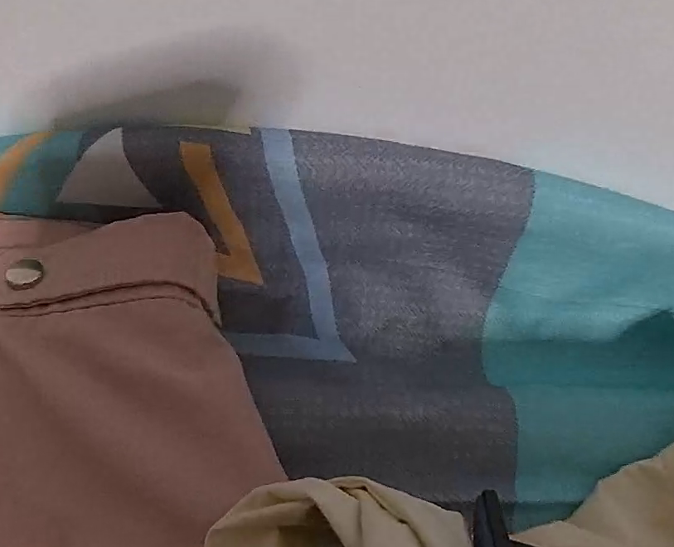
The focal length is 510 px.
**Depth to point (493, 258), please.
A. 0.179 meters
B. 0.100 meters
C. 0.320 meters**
A. 0.179 meters

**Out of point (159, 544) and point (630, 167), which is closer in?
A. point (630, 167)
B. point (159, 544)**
B. point (159, 544)

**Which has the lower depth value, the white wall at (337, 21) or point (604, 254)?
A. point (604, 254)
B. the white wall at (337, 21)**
B. the white wall at (337, 21)

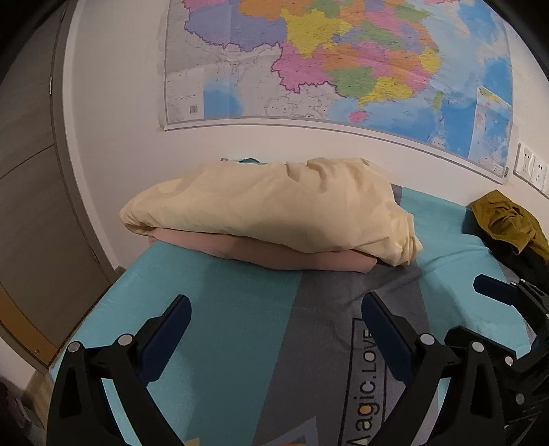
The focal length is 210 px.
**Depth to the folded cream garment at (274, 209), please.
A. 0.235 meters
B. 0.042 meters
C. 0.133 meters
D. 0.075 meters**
A. 0.235 meters

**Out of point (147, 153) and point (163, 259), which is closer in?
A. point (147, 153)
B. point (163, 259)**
B. point (163, 259)

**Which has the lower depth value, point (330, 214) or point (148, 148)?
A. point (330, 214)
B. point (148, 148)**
A. point (330, 214)

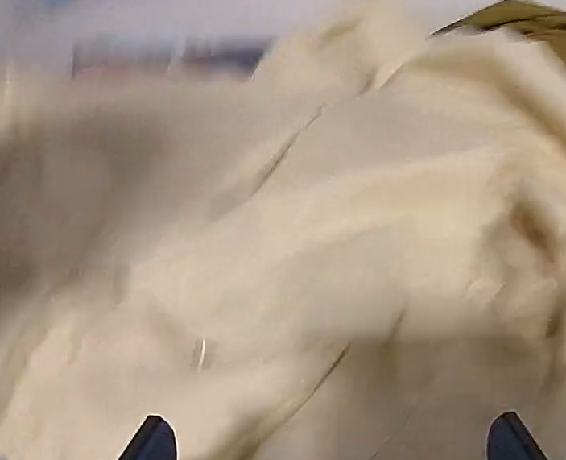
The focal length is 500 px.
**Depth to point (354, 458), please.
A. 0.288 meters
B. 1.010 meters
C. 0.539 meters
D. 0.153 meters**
D. 0.153 meters

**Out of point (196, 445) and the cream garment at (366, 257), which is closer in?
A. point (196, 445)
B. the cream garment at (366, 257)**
A. point (196, 445)

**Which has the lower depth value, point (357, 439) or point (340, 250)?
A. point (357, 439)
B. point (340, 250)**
A. point (357, 439)

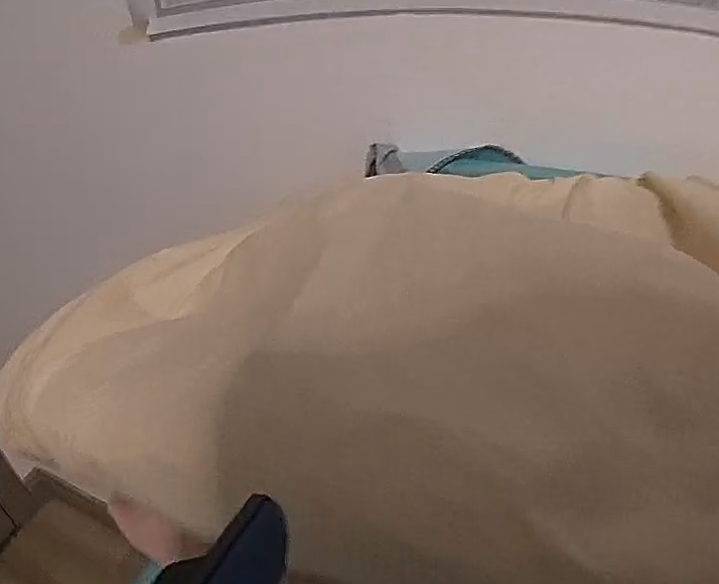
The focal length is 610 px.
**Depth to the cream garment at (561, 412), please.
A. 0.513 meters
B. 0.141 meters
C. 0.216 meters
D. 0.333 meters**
B. 0.141 meters

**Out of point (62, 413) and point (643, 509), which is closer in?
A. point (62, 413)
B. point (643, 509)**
B. point (643, 509)

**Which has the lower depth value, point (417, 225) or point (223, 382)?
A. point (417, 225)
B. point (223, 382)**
B. point (223, 382)

